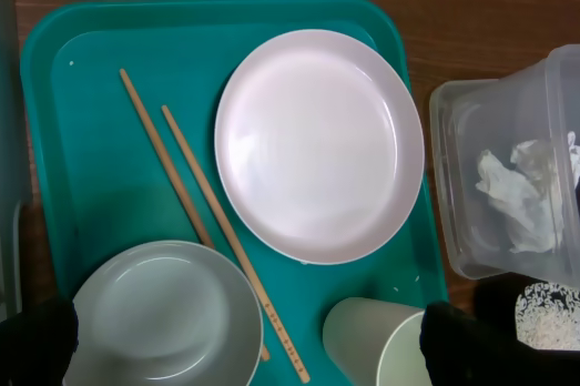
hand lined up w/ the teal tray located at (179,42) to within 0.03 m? No
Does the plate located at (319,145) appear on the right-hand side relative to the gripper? Yes
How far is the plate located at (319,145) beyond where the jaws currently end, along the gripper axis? 21.5 cm
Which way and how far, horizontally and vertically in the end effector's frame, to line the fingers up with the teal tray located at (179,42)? 5.4 cm left and 5.1 cm up
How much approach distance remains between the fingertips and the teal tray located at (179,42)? 22.2 cm
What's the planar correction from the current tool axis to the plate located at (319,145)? 5.8 cm right and 3.0 cm down
